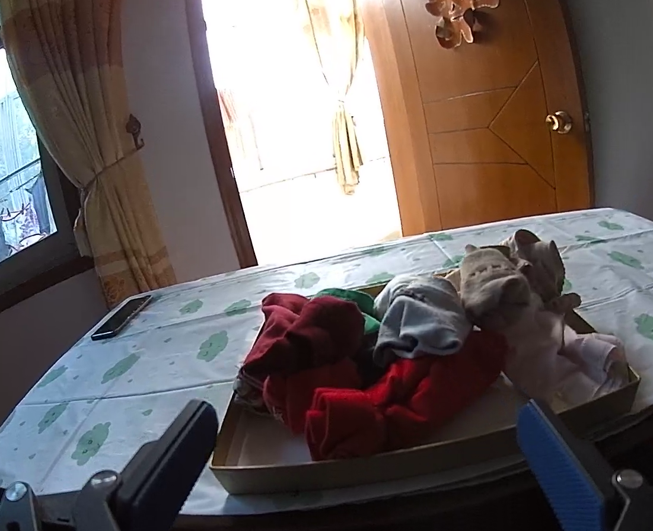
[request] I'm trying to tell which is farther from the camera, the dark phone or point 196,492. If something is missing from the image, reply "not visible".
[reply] dark phone
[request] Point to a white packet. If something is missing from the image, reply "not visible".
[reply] not visible
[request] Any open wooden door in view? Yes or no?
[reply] Yes.
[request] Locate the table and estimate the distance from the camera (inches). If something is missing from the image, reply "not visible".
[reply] 139,345, 18 in
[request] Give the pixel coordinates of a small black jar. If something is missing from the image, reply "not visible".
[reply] not visible
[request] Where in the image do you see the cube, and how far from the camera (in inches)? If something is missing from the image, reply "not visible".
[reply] not visible
